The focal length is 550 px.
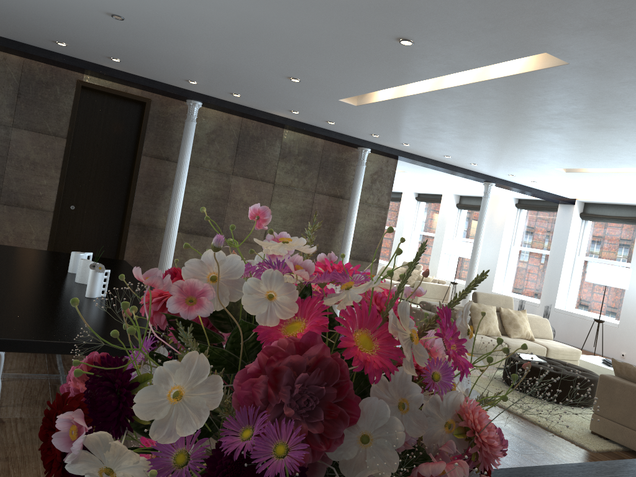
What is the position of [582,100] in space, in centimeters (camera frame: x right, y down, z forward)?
(236, -123, 492)

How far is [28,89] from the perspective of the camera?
7117 mm

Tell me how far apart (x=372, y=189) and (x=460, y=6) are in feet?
20.6

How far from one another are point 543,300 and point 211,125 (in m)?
8.08

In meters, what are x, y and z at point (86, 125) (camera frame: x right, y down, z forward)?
(-3.24, -1.57, 7.69)

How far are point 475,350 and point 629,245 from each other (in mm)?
5749

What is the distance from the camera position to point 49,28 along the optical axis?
5.78 m

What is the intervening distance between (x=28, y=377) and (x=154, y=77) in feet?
14.8

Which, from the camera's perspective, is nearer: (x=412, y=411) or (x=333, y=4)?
(x=412, y=411)

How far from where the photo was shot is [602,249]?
11.4 m

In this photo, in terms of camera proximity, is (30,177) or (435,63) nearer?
(435,63)

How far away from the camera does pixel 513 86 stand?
4.88 metres

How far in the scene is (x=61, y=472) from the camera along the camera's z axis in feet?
1.83

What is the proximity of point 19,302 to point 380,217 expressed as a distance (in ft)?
24.1

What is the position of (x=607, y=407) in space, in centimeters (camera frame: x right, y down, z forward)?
(266, 155, 505)

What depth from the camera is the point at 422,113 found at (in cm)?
650

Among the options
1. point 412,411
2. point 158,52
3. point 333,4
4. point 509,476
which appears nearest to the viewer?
point 412,411

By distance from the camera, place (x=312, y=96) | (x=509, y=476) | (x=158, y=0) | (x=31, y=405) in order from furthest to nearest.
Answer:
(x=312, y=96), (x=158, y=0), (x=31, y=405), (x=509, y=476)

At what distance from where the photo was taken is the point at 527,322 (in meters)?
8.16

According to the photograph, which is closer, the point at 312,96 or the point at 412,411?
the point at 412,411

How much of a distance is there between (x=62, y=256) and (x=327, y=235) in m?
4.86

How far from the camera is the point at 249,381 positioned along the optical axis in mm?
442

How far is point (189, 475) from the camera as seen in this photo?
0.40m
